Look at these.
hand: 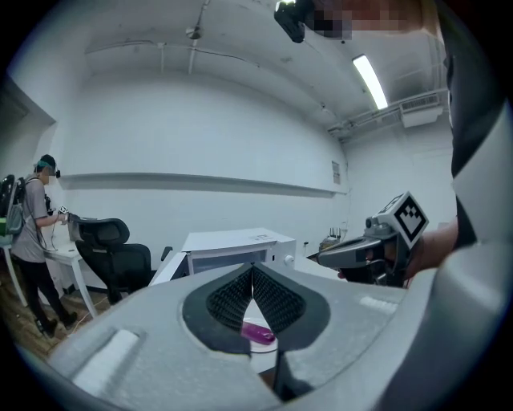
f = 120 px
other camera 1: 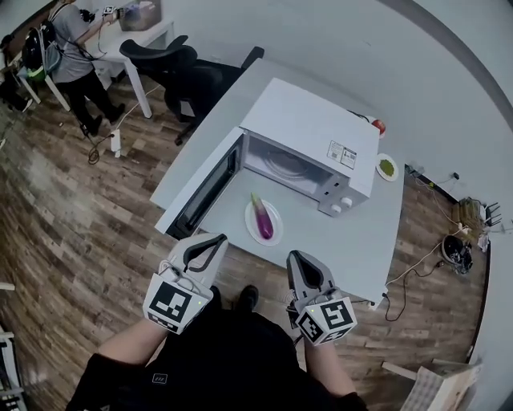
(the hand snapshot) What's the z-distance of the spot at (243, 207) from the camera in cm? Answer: 166
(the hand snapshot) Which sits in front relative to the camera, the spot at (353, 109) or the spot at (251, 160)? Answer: spot at (251, 160)
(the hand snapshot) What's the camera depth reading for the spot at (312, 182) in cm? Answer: 224
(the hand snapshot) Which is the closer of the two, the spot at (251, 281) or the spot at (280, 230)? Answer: spot at (251, 281)
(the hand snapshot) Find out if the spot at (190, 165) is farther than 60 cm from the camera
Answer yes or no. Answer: Yes.
